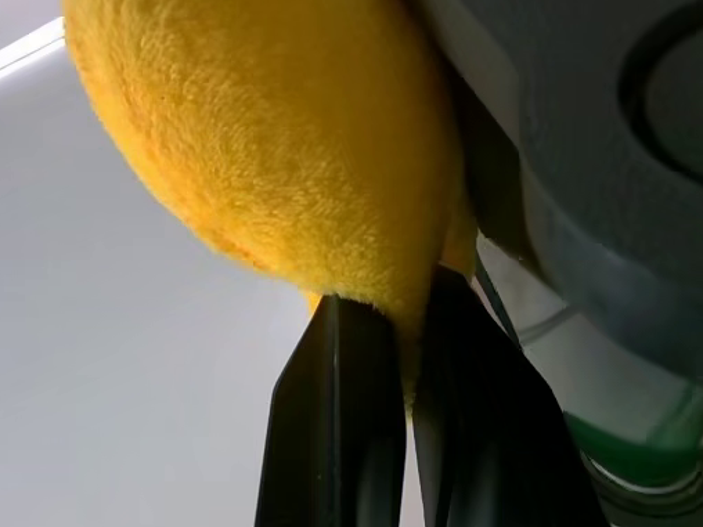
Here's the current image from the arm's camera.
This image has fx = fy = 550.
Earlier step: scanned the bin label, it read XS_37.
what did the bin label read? The bin label read XS_37.
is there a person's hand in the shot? No, none visible.
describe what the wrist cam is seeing Two black gripper fingers are pinching a fuzzy yellow item, with a rounded grey object and something green on the right and a plain grey surface on the left.
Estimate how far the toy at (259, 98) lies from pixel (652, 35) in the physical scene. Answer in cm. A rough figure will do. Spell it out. four centimetres
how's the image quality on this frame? A bit soft, with dark shadows on the right.
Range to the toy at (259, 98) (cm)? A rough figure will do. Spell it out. six centimetres
